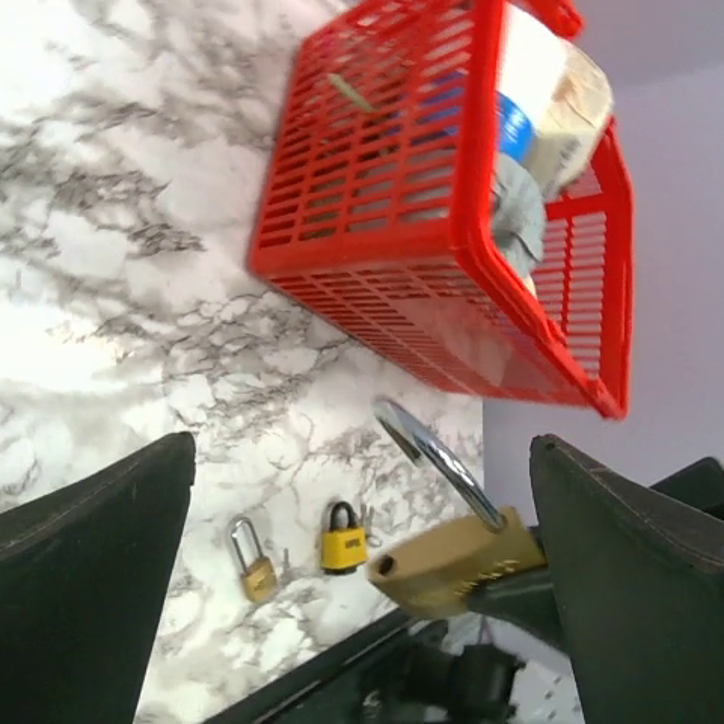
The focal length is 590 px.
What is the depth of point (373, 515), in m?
0.669
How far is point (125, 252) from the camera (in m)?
0.418
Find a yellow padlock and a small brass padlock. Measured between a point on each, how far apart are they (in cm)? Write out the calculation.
Yellow padlock: at (343, 542), depth ~ 58.1 cm
Small brass padlock: at (258, 579), depth ~ 50.2 cm
Difference in the image plane ~ 6.7 cm
Depth difference = 58.1 - 50.2 = 7.9 cm
Distance = sqrt(difference in the image plane**2 + depth difference**2) = sqrt(6.7**2 + 7.9**2) = 10.4 cm
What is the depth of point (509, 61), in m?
0.427
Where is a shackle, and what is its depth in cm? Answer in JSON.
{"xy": [417, 441], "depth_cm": 20.1}
